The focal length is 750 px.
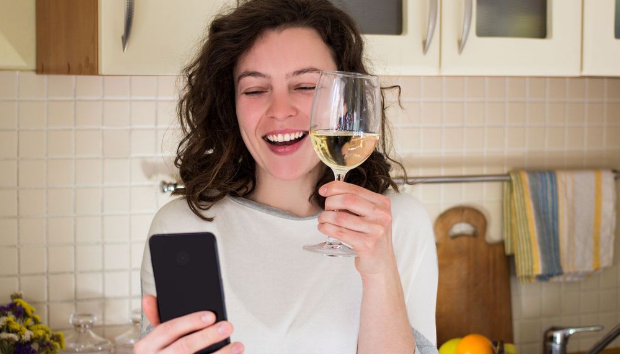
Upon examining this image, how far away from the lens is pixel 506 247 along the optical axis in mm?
2036

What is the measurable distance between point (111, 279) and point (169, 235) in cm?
103

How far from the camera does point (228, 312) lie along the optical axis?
119 centimetres

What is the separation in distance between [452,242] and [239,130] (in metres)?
0.89

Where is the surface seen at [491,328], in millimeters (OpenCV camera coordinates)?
(488, 408, 2027)

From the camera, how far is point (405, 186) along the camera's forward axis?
196cm

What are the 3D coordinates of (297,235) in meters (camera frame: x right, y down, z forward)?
(-0.02, 0.10, 1.24)

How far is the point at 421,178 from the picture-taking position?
1.96 m

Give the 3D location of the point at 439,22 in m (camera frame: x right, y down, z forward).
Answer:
(0.27, -0.32, 1.55)

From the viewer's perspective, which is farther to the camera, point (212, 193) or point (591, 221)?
point (591, 221)

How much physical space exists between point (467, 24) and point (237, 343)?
0.99 m

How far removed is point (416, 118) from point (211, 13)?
742 mm

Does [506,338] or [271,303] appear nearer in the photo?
[271,303]

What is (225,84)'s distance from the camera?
4.25 feet

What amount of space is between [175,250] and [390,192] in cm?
60

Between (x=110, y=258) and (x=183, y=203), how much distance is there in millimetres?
555

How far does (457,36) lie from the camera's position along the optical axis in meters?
1.57

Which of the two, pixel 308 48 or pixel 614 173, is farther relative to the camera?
pixel 614 173

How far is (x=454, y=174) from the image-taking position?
2019 mm

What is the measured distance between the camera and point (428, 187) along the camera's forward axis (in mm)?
1992

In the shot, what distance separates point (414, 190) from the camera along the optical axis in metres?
1.99
